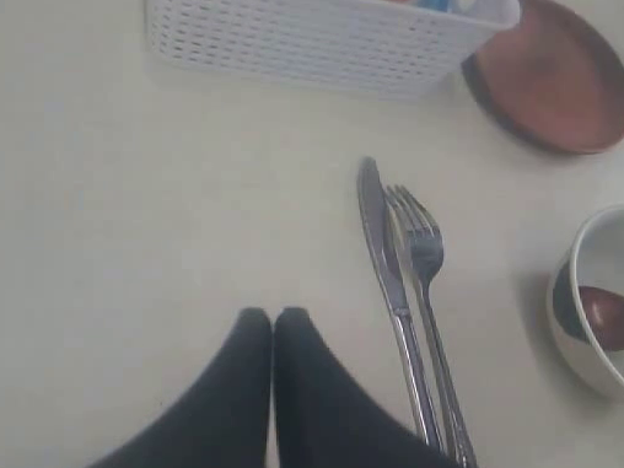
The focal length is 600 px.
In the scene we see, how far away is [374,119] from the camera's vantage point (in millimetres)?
425

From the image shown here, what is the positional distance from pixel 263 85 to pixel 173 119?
2.78 inches

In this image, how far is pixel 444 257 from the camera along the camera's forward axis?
395mm

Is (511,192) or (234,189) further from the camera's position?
(511,192)

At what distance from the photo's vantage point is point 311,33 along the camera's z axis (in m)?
0.347

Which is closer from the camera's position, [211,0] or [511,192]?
[211,0]

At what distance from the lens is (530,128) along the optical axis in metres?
0.458

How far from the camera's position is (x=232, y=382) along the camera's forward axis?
3.37 inches

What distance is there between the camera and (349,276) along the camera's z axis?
14.35 inches

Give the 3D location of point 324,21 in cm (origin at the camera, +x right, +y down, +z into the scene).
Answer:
(0.7, -12.0, 33.6)

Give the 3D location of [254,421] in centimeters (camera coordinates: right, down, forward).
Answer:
(-0.7, 2.3, 7.6)

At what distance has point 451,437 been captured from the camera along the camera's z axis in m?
0.342

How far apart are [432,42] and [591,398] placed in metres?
0.238

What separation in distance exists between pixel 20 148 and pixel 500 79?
0.343m

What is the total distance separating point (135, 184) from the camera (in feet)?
1.115

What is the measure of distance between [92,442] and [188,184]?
147 mm

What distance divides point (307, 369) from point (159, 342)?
23.4 cm

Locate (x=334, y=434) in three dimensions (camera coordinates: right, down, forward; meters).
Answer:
(0.003, 0.023, 0.073)

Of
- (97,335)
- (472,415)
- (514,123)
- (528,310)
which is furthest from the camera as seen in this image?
(514,123)

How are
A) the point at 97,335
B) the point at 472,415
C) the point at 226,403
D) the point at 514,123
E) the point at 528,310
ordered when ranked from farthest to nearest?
the point at 514,123, the point at 528,310, the point at 472,415, the point at 97,335, the point at 226,403

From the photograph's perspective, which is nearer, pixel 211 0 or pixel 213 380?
pixel 213 380

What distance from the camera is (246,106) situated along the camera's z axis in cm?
39.0

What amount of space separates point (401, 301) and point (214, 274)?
0.112m
